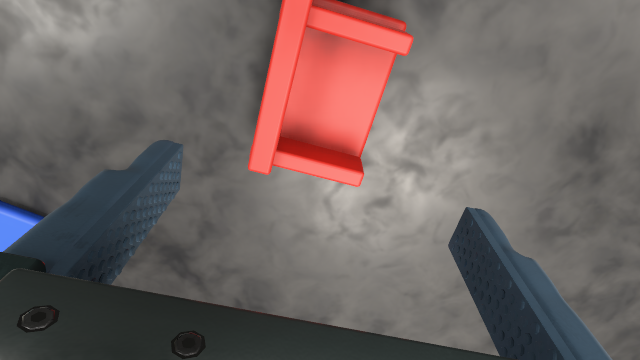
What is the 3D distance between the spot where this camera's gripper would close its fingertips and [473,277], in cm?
6.1

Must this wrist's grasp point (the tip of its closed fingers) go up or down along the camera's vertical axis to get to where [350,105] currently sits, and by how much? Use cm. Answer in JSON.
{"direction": "up", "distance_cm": 6.7}

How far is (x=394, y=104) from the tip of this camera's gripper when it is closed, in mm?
188

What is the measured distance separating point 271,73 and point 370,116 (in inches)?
3.67

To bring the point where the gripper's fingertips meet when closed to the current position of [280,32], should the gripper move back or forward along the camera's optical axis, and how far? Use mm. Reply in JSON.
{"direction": "forward", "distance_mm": 96}

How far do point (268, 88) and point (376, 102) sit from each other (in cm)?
9.2

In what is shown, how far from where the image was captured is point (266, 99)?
0.880ft

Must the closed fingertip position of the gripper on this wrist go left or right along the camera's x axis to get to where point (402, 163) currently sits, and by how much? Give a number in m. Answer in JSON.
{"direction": "right", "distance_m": 0.071}

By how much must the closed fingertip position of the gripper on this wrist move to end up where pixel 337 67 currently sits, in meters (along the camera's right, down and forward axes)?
(0.012, -0.093, 0.144)

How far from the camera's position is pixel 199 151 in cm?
33.8

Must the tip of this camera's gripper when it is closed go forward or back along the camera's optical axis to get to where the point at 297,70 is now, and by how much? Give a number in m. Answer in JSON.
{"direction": "forward", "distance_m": 0.146}

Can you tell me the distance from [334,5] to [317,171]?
121mm

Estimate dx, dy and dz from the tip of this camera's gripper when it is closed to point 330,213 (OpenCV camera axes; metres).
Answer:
(0.008, 0.025, 0.212)

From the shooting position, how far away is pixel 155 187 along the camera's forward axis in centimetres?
12.1

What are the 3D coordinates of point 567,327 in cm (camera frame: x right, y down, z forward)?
(6.3, 3.8, 9.9)

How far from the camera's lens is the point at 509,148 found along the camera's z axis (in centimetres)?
33.3

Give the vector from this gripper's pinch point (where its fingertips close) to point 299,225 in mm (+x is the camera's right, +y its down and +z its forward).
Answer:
(-21, 37, 218)

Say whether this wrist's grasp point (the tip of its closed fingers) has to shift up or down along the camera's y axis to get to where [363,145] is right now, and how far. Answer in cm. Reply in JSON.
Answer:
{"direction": "up", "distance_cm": 3.6}

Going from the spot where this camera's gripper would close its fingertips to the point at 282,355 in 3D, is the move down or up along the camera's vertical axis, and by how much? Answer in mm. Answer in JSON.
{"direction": "down", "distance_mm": 19}

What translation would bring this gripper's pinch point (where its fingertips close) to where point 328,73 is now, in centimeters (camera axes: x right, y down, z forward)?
(0.5, -8.9, 14.6)
